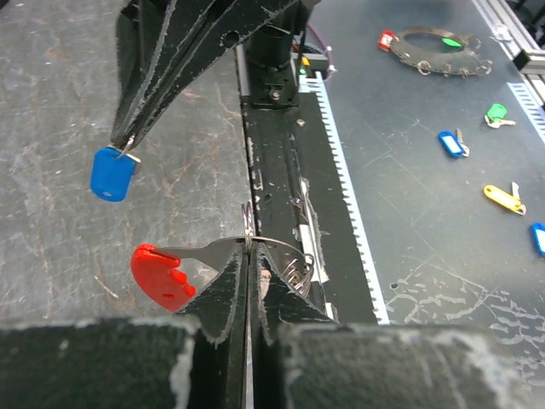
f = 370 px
| the blue-headed key located at [114, 172] depth | 19 centimeters |
| deeper object, the point at [487, 249] vs the point at [438, 93] | The point at [438, 93] |
| 3D dist the blue-headed key located at [114, 172] to the point at [209, 131] | 30 centimeters |
